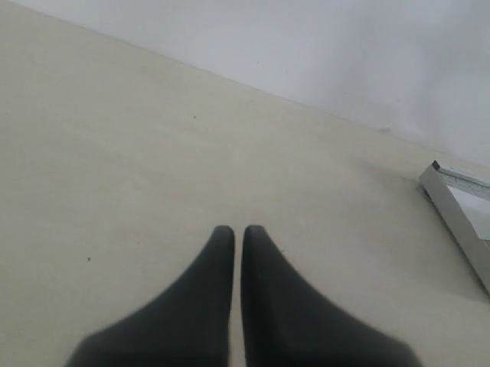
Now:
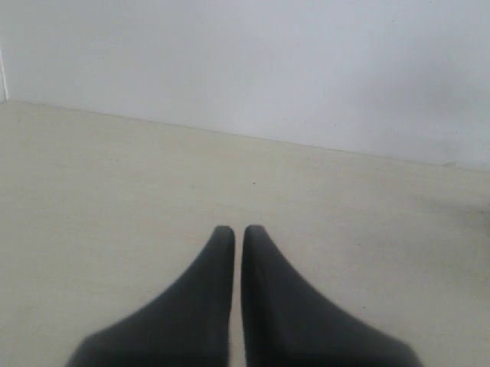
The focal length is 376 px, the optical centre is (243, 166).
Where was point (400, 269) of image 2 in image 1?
[322, 220]
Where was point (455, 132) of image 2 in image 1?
[396, 100]
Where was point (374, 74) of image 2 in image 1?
[335, 25]
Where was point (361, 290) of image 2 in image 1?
[284, 235]
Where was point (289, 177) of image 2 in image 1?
[231, 117]
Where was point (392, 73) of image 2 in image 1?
[352, 28]
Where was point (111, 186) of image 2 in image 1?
[29, 93]
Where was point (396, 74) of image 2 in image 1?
[355, 30]
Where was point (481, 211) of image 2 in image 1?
[403, 178]
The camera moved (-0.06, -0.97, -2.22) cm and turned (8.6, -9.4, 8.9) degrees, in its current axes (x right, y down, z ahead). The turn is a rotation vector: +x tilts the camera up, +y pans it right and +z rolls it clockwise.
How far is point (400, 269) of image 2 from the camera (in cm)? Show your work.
Match in image 1: (322, 220)
Lens distortion: small
Without the rotation = (322, 220) rotated by (-8.6, 9.4, -8.9) degrees = (406, 264)
Disparity in x = 406 - 400 = 6 px, too small to triangulate
Depth ~ 43.0 cm
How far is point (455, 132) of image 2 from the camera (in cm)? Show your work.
Match in image 1: (396, 100)
Lens distortion: small
Without the rotation = (396, 100) rotated by (-8.6, 9.4, -8.9) degrees = (461, 125)
Disparity in y = 125 - 132 = -7 px, too small to triangulate
Depth ~ 67.6 cm
